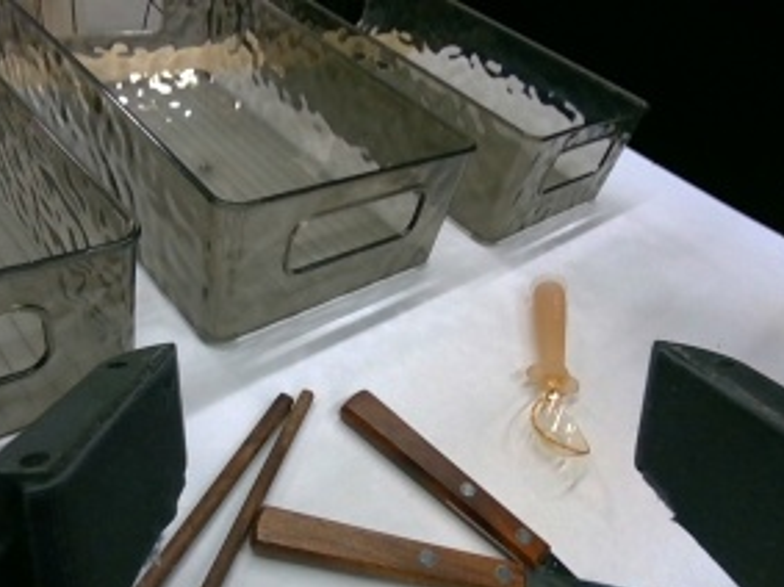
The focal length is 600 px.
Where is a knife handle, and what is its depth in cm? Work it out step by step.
Location: (367, 416)
Opposite edges: (349, 400), (541, 562)
Apparent size = √((541 - 349)² + (562 - 400)²) = 251 px
Physical size ≈ 9.6 cm
Depth = focal length · physical size / apparent size = 600 · 9.6 / 251 = 22.9 cm
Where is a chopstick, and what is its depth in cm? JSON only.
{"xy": [220, 485], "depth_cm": 21.6}
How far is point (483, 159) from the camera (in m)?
0.355
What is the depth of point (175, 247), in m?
0.254
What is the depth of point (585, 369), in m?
0.317
